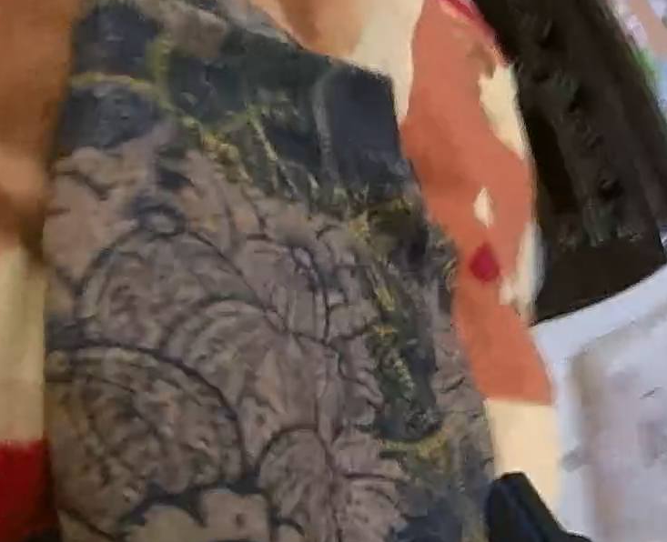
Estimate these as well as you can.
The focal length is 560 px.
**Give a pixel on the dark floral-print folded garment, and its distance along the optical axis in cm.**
(260, 398), 10.1 cm

